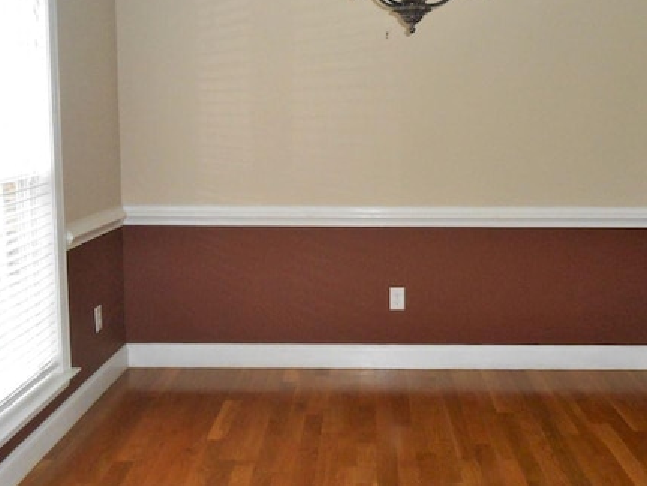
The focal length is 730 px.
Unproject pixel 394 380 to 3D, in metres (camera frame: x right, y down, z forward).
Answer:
(0.38, 0.72, 3.85)

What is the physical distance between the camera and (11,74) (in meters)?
2.72

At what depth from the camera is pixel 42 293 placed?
3.03 metres

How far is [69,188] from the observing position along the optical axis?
128 inches

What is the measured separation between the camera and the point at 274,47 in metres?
3.76

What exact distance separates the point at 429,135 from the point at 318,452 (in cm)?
171

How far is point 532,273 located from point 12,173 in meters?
2.60

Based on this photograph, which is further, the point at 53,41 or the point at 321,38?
the point at 321,38

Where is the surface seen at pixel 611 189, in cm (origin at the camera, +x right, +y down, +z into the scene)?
(154, -28, 379)

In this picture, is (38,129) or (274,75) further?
(274,75)

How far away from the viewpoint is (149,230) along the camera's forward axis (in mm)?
3998

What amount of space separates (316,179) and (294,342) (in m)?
0.91

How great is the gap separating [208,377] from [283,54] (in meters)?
1.75

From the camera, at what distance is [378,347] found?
4011mm

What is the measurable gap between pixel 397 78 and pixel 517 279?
49.7 inches

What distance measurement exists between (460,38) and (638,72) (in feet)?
3.13

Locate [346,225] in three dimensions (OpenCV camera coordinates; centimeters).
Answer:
(13, -9, 391)

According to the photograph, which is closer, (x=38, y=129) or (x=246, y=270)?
(x=38, y=129)

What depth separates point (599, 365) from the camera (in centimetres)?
394

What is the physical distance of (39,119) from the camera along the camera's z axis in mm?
2949

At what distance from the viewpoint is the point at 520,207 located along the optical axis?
12.5ft
